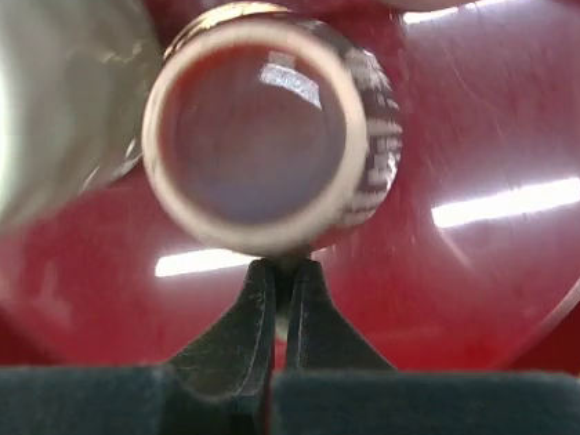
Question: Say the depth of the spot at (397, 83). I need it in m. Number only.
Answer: 0.184

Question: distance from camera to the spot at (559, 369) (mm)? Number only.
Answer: 194

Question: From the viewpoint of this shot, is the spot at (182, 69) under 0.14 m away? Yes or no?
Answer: yes

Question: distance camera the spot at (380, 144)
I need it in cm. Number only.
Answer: 10.1

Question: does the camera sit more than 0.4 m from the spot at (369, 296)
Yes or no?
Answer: no

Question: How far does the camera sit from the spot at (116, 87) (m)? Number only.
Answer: 0.151

